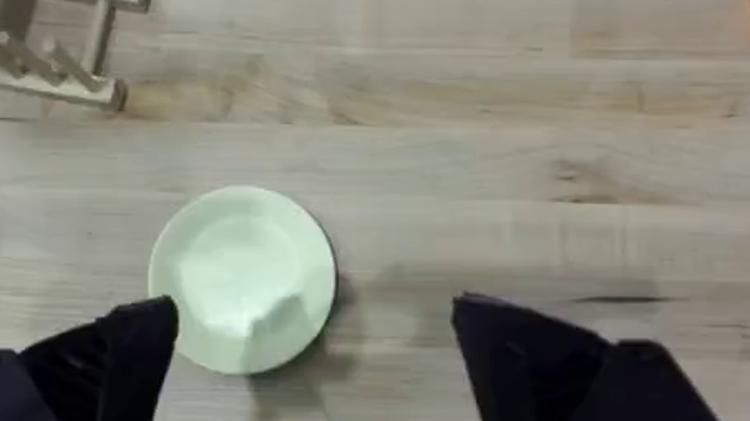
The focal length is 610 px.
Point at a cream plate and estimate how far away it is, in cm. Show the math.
Position in the image: (243, 277)
Edges: (204, 193), (284, 363)
Size in pixels = sqrt((284 - 204)^2 + (363 - 193)^2) = 188 px
True size ≈ 11.5 cm
Distance = focal length * true size / size in pixels = 610 * 11.5 / 188 = 37.3 cm
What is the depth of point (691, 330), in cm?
35.8
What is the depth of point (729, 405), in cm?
35.3
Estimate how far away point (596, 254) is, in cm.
36.5
